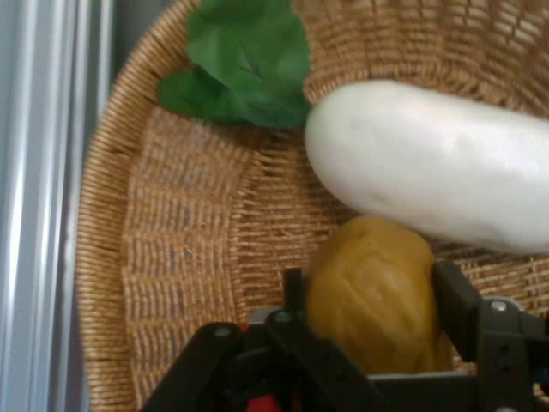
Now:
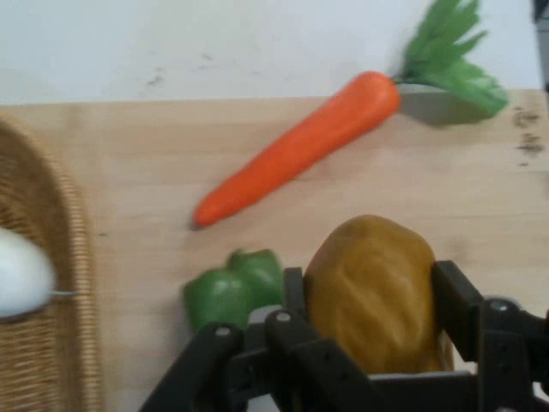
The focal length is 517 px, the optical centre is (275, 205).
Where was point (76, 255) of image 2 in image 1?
out of view
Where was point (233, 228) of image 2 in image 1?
out of view
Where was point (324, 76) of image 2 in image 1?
out of view
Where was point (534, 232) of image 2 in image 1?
out of view
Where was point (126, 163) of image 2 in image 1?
out of view
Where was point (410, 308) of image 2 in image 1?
moved
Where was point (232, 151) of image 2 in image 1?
out of view
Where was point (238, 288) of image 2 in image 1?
out of view
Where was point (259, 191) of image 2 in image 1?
out of view
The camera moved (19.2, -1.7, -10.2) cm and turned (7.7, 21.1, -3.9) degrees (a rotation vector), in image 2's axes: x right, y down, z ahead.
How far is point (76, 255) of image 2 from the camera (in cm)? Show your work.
In image 1: out of view, so can't triangulate
Depth ≈ 29.7 cm
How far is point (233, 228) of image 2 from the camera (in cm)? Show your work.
In image 1: out of view, so can't triangulate
Depth ≈ 38.2 cm
